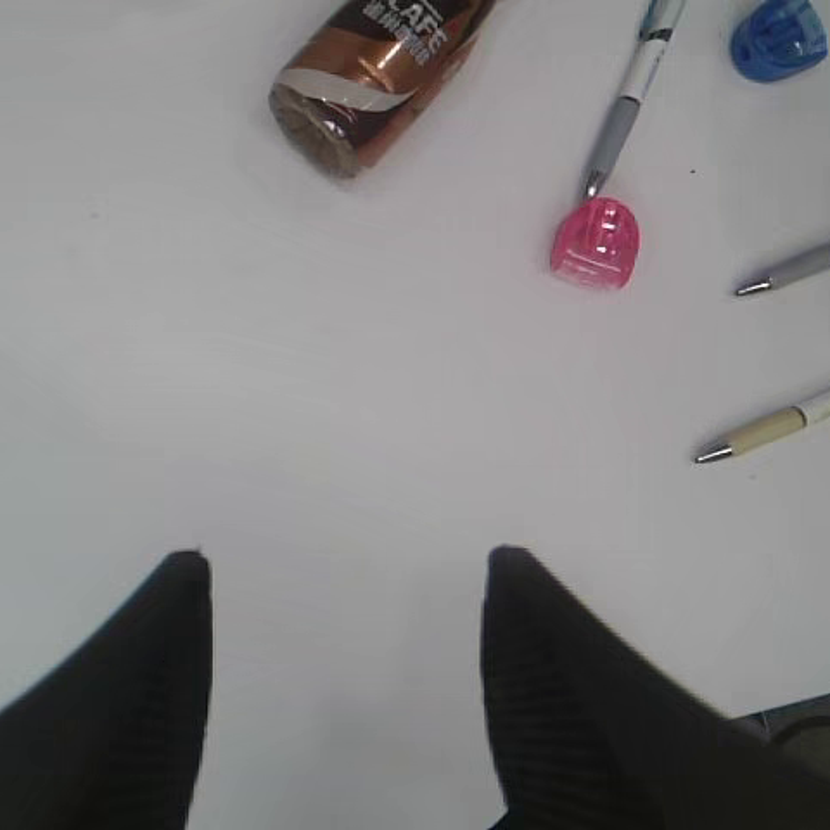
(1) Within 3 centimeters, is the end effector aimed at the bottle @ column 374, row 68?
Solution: No.
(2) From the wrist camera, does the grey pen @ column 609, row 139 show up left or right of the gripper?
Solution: Right.
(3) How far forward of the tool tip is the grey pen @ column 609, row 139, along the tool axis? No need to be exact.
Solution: 33 centimeters.
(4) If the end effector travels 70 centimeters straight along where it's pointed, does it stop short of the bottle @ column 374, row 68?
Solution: No.
